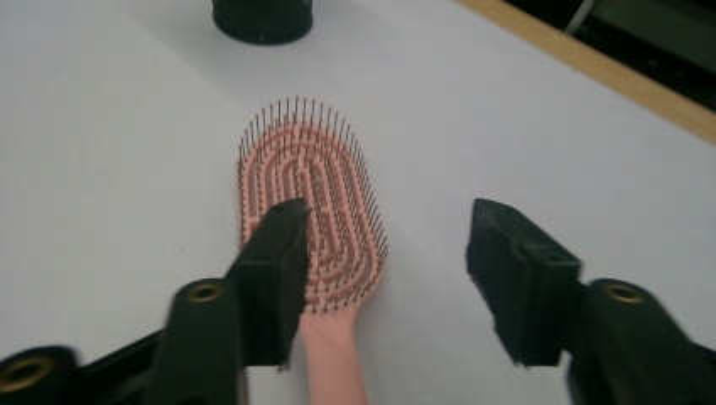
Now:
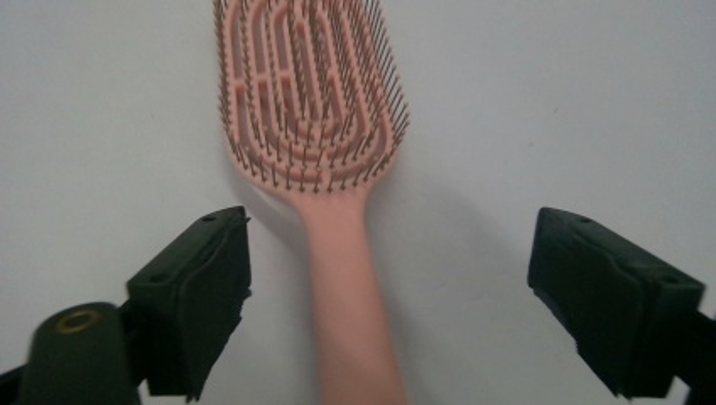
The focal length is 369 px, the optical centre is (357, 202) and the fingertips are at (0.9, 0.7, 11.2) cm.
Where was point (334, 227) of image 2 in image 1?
[328, 343]
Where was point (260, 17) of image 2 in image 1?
[272, 168]
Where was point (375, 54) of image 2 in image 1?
[362, 193]
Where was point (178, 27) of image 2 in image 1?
[207, 176]
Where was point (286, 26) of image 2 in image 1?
[291, 174]
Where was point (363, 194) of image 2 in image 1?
[353, 313]
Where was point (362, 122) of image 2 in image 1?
[352, 250]
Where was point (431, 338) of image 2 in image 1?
out of view
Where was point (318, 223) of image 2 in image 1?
[315, 339]
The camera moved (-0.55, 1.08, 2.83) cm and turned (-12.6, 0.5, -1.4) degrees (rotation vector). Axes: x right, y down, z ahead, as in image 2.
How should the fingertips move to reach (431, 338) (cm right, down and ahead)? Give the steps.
Same point in image 1: out of view, so can't triangulate
Depth ≈ 14.2 cm
Right of the camera = (x − centre x) × depth / focal length = (431 − 357) × 14.2 / 369 = 2.8 cm
Down from the camera = (y − centre y) × depth / focal length = (338 − 202) × 14.2 / 369 = 5.2 cm
From the fingertips = (right, down, depth) − fingertips = (2.8, 5.2, 14.2) − (0.9, 0.7, 11.2) = (1.9, 4.5, 3.0) cm
Between the fingers? no
